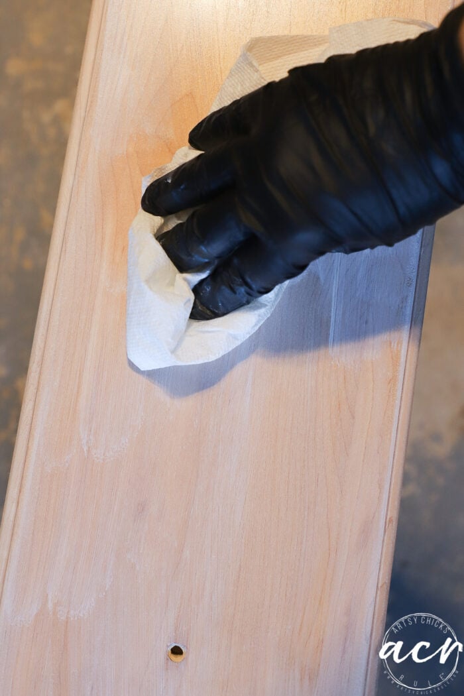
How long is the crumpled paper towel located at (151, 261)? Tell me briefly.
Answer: Probably 200 mm.
